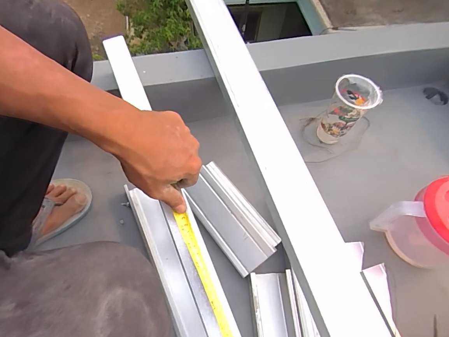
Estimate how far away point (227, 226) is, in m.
0.542
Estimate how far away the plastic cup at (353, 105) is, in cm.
64.4
